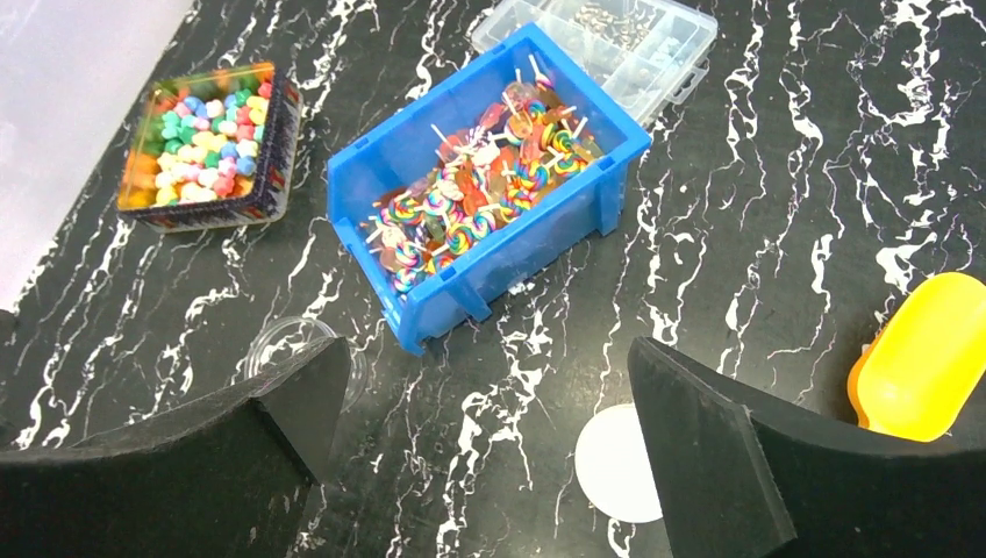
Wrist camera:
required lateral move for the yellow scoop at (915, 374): right
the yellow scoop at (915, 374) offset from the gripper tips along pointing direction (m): 0.08
